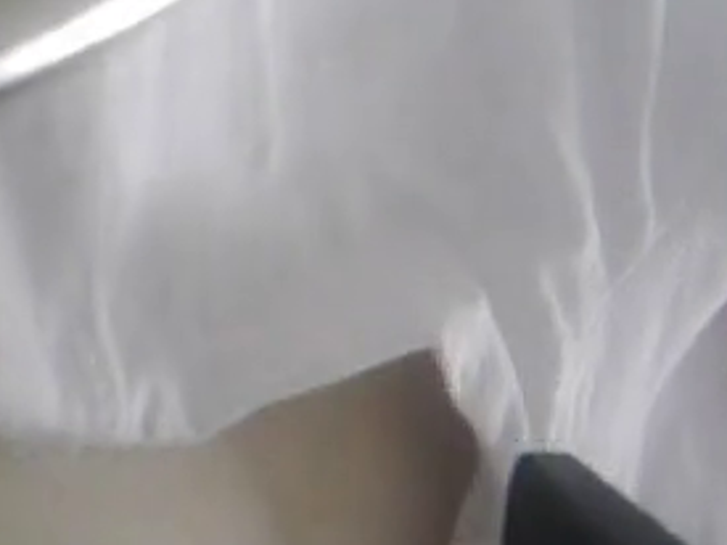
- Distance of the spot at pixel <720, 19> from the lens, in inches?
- 8.7 inches
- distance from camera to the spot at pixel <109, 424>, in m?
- 0.146 meters
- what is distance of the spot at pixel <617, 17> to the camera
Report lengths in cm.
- 20.5 centimeters
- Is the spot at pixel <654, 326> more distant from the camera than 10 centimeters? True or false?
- true
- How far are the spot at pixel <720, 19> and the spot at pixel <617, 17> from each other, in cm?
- 2.5 centimeters
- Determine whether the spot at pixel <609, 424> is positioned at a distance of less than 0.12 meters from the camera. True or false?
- false
